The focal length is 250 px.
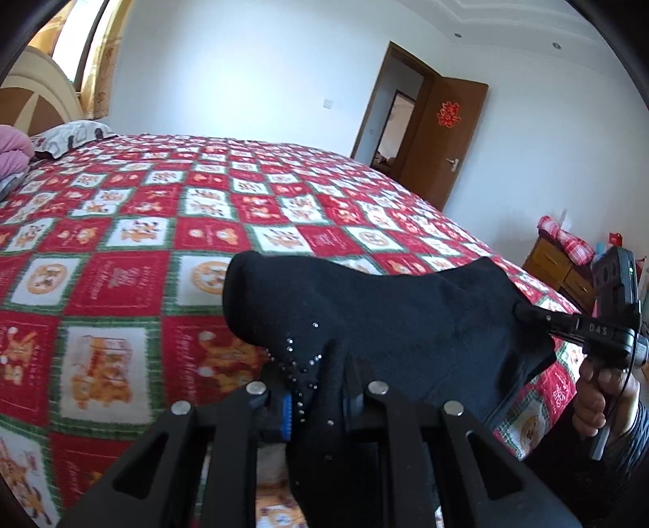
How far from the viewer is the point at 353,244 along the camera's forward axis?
385 millimetres

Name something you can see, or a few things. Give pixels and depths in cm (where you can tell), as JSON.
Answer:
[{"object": "wooden dresser", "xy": [564, 264]}, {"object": "open brown door", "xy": [442, 134], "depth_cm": 221.8}, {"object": "pillow", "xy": [69, 136]}, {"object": "black pants", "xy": [390, 313]}]

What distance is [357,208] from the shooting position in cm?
54.7

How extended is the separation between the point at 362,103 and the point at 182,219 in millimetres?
2639

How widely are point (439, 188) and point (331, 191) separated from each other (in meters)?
2.360

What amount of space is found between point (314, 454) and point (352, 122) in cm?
279.8

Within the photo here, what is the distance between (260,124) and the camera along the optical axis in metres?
1.952

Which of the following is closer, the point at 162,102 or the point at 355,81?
the point at 162,102

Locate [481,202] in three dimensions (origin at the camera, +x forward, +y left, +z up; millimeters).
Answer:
(2021, -1643, 743)

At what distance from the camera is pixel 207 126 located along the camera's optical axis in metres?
1.763

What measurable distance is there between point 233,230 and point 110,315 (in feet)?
0.666

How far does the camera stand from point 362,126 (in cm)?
233.5

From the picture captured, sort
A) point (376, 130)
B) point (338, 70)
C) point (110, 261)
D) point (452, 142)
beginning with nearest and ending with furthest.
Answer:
point (110, 261) → point (338, 70) → point (452, 142) → point (376, 130)

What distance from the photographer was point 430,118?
2.321m

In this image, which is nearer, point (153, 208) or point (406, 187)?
point (153, 208)

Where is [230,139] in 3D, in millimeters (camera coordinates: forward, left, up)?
(1134, 472, 740)

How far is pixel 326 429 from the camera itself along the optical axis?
7.0cm

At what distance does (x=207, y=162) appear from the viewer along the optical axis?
1.935ft
